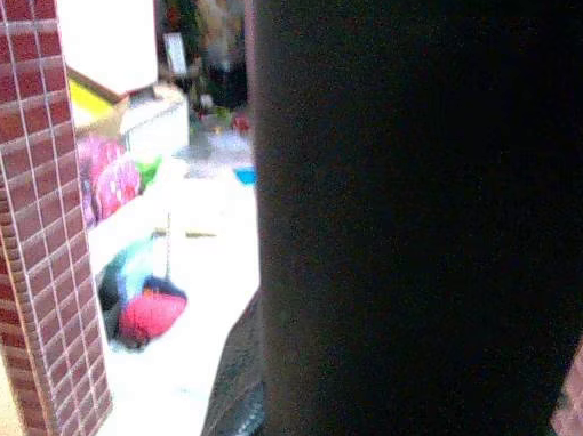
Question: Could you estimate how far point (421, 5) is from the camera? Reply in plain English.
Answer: Roughly 5.7 centimetres from the viewpoint.

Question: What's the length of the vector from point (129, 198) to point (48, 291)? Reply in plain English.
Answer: That's roughly 34.1 centimetres.

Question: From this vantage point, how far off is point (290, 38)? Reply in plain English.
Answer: The camera is 6.2 centimetres from point (290, 38).

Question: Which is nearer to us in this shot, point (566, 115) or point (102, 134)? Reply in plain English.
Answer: Point (566, 115), it seems.

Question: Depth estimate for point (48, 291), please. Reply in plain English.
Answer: 77.9 centimetres.

